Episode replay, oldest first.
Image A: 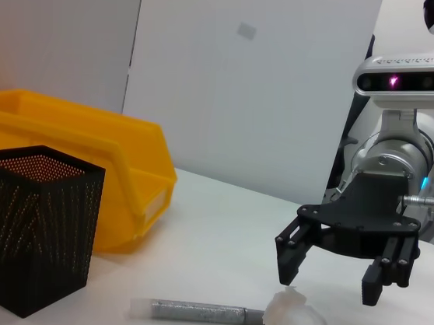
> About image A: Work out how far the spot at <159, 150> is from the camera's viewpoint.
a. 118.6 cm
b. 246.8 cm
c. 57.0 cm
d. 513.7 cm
c
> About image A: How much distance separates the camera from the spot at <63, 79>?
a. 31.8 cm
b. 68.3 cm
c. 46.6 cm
b
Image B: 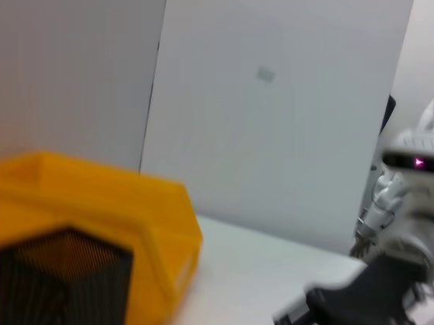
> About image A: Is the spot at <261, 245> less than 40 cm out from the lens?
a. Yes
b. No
b
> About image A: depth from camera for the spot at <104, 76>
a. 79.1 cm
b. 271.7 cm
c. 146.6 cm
a
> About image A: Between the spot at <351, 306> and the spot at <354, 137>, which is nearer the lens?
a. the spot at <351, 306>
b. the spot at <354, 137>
a
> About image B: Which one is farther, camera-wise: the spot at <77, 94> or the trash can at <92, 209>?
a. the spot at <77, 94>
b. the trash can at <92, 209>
a
